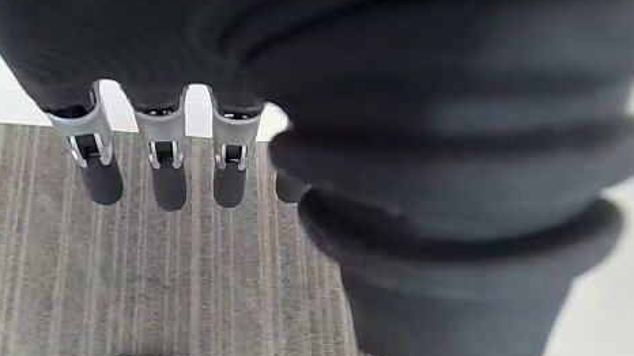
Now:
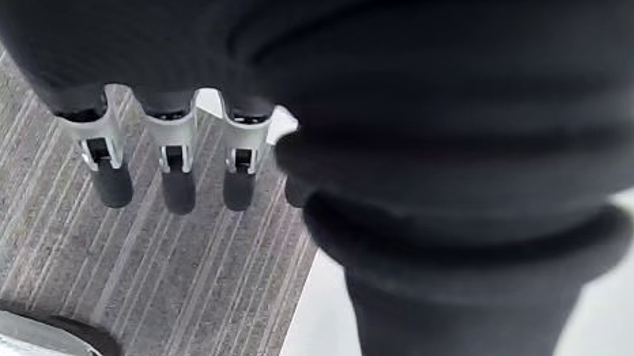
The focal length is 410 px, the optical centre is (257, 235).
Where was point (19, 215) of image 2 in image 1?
[98, 279]
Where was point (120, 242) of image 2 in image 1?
[187, 269]
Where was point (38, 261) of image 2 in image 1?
[128, 311]
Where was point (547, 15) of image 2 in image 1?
on the gripper
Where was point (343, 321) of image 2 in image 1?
hidden
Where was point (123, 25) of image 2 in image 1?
on the gripper
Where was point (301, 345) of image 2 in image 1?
hidden
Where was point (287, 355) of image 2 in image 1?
hidden
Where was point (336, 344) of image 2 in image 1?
hidden
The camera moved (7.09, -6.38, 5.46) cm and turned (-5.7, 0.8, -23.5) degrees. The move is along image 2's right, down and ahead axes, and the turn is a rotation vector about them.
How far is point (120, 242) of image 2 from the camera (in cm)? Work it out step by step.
In image 1: (187, 269)
Lens distortion: small
Without the rotation = (187, 269) rotated by (5.7, -0.8, 23.5) degrees = (182, 197)
Parallax in x = 182 - 120 = 62 px
Pixels from centre = 182 - 257 = -75 px
Depth = (focal length * move right - pixels from centre * move ahead) / parallax = (410 * 7.09 - (-75) * 5.46) / 62 = (2906.9 - (-409.5)) / 62 = 3316.4 / 62 = 53.5 cm
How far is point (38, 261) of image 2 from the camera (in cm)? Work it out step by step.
In image 1: (128, 311)
Lens distortion: small
Without the rotation = (128, 311) rotated by (5.7, -0.8, 23.5) degrees = (111, 212)
Parallax in x = 111 - 38 = 73 px
Pixels from centre = 111 - 257 = -146 px
Depth = (focal length * move right - pixels from centre * move ahead) / parallax = (410 * 7.09 - (-146) * 5.46) / 73 = (2906.9 - (-797.16)) / 73 = 3704.06 / 73 = 50.7 cm
